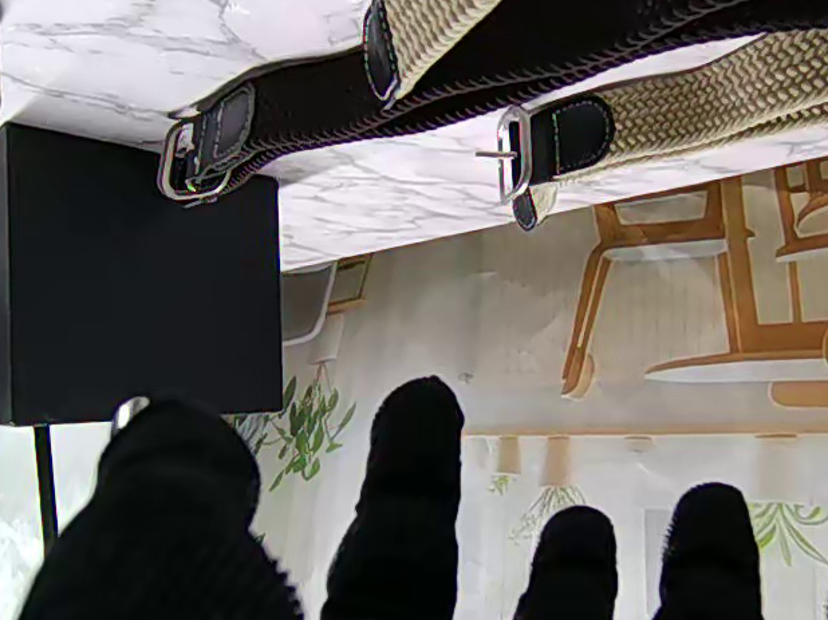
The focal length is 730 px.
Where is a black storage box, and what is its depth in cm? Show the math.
Position in the image: (107, 281)
Opposite edges: (107, 143), (115, 411)
Size in the image = √((115 − 107)² + (411 − 143)²) = 268 px
True size ≈ 13.8 cm
Depth = focal length × true size / size in the image = 730 × 13.8 / 268 = 37.6 cm
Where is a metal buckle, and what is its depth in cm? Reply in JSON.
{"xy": [513, 150], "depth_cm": 36.0}
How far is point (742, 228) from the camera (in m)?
0.659
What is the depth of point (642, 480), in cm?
67.0
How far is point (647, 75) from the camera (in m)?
0.315
